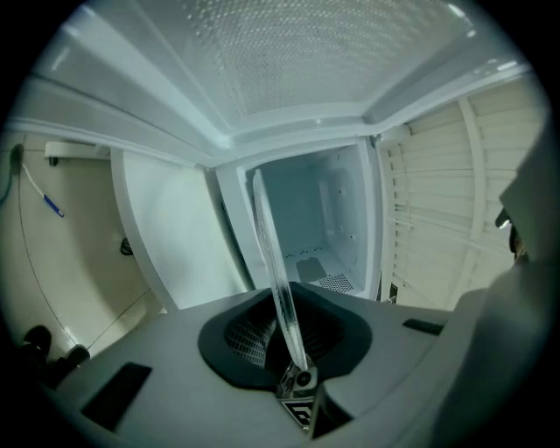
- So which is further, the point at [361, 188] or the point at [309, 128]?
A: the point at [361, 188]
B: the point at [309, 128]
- A: the point at [361, 188]
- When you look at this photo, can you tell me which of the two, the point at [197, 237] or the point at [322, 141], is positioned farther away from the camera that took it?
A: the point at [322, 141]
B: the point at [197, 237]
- A: the point at [322, 141]
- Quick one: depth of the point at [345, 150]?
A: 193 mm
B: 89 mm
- A: 193 mm
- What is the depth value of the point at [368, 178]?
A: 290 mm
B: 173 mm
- B: 173 mm
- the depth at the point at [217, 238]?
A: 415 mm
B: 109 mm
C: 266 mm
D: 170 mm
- D: 170 mm
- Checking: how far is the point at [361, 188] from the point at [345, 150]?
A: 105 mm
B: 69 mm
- B: 69 mm
